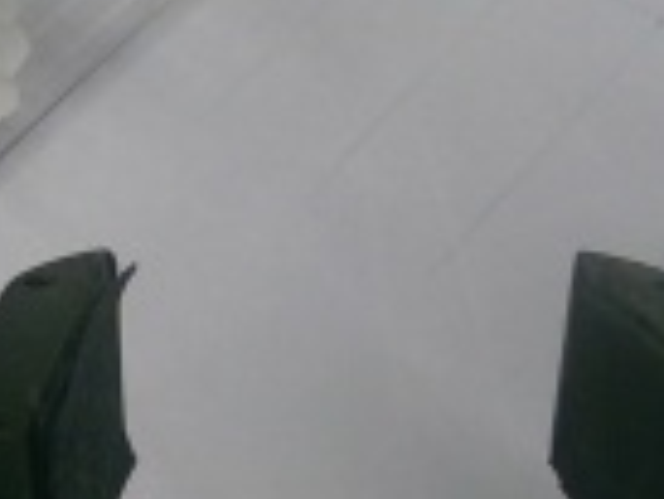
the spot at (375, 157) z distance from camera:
21.2 centimeters.
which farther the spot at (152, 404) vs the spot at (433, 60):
The spot at (433, 60).
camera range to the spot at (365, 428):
18.5 centimeters.
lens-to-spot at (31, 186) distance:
22.0 centimeters.
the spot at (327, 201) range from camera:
20.8 centimeters.
